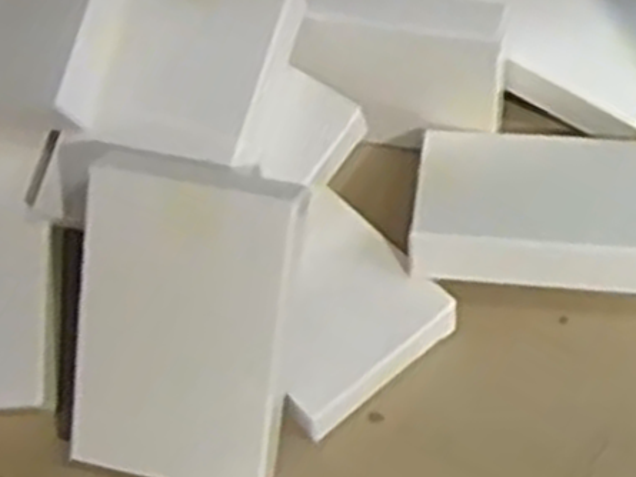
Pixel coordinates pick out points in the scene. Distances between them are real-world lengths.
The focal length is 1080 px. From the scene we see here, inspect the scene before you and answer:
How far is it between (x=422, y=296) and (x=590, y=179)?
83mm

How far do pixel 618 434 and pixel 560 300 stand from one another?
5.8cm

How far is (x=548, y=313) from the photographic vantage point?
0.42 meters

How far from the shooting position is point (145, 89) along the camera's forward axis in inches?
16.33

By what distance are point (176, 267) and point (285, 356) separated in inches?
2.24

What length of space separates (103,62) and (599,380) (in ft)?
0.72

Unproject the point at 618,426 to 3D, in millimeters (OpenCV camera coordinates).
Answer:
(110, 69, 397)

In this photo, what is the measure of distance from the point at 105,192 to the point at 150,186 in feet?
0.05

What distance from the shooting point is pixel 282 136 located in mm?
403

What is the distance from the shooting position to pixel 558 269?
398mm

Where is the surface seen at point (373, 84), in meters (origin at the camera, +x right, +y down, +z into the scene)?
(0.023, -0.063, 0.446)

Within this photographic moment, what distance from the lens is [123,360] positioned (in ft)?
1.23

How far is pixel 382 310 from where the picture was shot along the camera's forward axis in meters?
0.41

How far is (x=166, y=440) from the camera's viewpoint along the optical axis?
382 mm

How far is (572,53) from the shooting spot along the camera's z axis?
45.5cm

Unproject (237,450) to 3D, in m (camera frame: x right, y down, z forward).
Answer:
(-0.028, 0.073, 0.375)

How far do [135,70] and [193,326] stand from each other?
0.11 m

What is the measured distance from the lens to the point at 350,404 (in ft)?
1.33
